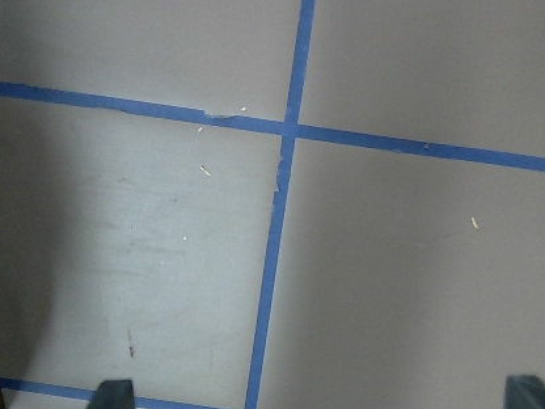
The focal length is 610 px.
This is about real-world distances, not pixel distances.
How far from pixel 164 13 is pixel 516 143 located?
26.5 cm

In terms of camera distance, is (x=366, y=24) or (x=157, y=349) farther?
(x=157, y=349)

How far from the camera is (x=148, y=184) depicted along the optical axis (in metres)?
0.459

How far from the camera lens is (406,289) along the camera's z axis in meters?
0.466

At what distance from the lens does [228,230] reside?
463 millimetres

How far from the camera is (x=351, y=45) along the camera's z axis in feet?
1.426

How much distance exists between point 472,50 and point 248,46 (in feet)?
0.510

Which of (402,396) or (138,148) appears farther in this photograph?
(402,396)

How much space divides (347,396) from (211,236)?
17.0 cm

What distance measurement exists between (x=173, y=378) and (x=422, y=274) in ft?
0.702

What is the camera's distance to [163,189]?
45.9 centimetres

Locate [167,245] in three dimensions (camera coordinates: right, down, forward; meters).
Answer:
(-0.080, 0.032, 0.467)

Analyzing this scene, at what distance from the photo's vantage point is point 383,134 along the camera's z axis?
445mm

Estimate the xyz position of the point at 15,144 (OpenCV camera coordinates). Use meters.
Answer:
(-0.190, -0.044, 0.457)

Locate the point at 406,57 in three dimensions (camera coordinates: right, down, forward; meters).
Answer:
(0.094, -0.102, 0.435)

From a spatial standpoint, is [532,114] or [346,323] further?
[346,323]

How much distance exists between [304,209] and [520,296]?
7.03 inches

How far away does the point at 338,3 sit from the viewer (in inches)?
16.93

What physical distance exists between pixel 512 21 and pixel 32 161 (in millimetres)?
357

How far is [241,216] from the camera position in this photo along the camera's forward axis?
18.14 inches

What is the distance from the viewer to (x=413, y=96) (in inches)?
17.31
